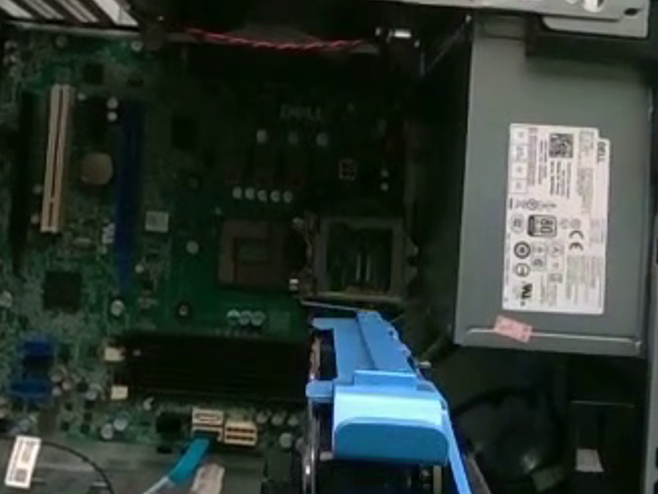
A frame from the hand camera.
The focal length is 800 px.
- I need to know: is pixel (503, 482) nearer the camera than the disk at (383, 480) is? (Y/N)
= N.
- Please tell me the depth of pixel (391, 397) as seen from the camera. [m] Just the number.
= 0.139
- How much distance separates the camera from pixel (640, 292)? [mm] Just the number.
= 335
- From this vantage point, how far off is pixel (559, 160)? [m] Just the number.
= 0.333
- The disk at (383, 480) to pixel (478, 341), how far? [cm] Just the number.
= 21.1
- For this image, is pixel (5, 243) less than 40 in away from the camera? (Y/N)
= Y.
